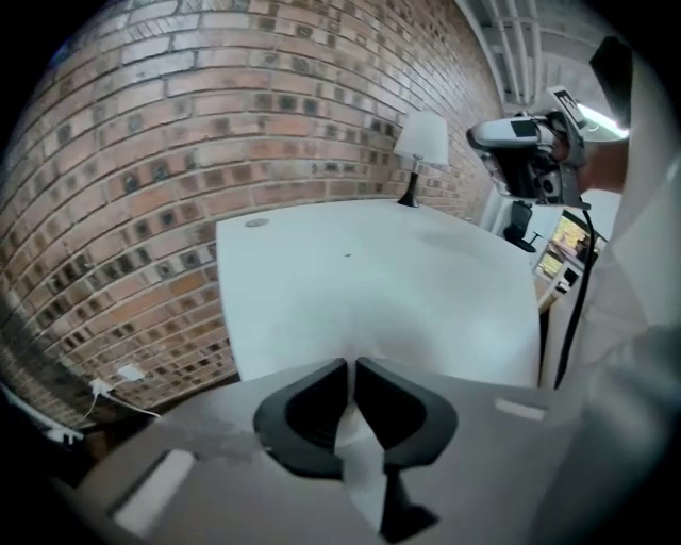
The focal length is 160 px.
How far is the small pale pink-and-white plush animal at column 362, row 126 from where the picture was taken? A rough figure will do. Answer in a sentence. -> I don't see the small pale pink-and-white plush animal anywhere in the frame.
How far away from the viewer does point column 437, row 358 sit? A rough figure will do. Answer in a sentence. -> I'd say 12 centimetres.
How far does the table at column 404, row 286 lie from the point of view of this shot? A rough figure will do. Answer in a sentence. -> It's roughly 19 centimetres from the lens.
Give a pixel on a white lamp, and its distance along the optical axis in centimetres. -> column 422, row 144, 42 centimetres
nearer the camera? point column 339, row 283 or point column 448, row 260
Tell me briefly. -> Point column 339, row 283.
